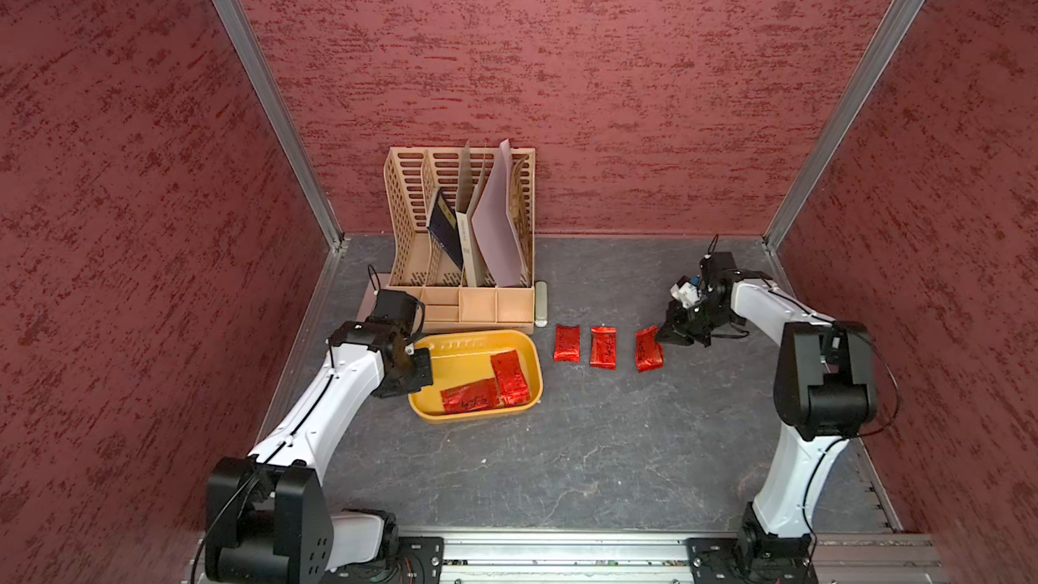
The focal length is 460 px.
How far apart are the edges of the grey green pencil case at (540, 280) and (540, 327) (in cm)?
11.1
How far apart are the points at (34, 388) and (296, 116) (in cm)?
68.0
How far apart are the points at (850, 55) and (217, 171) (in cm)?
121.0
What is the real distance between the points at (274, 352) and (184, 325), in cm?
28.4
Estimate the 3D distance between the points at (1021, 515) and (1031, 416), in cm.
14.1
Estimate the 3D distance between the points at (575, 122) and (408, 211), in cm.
46.5
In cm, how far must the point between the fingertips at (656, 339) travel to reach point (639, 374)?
8.2
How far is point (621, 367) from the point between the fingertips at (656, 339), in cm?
9.7
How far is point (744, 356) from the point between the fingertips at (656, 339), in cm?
20.9
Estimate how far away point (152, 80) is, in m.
0.674
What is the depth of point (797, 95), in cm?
96.1
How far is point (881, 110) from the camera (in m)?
0.893
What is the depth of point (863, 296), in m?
0.932
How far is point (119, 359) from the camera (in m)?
0.623
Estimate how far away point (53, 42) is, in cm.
54.3
